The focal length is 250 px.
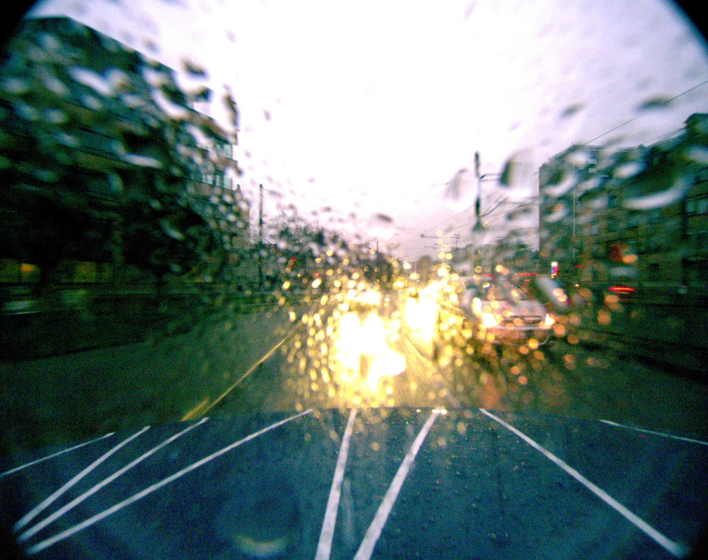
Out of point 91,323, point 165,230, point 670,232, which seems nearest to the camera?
point 91,323

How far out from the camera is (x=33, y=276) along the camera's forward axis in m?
18.2

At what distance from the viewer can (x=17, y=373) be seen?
447 centimetres

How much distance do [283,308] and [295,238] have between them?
32.7 ft

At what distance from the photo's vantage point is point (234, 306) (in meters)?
15.9

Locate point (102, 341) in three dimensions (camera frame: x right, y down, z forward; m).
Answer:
(-6.50, 1.49, 6.39)

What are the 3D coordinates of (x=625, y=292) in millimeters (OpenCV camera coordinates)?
(25655, 933, 23629)

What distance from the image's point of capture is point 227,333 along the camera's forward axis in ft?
26.4

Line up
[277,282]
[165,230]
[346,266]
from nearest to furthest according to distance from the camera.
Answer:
1. [165,230]
2. [277,282]
3. [346,266]

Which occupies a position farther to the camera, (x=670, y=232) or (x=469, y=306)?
(x=670, y=232)

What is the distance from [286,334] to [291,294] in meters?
19.8

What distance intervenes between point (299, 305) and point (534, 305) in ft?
46.1

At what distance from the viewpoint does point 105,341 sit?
250 inches

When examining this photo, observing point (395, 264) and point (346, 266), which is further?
point (346, 266)

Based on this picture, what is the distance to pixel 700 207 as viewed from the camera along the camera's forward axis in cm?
2644

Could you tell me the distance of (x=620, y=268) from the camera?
1344 inches

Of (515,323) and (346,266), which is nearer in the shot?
(515,323)

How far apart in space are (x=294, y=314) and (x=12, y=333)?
8800mm

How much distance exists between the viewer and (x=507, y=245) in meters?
10.0

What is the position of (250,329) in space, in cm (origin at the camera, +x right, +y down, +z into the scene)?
(-368, 163, 870)

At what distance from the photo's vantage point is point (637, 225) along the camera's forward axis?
106 ft

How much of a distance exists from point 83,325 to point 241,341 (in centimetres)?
677

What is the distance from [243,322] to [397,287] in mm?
52985
